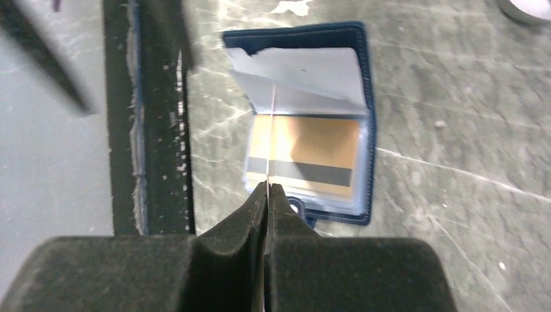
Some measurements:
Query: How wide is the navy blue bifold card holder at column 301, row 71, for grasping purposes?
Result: 99 mm.
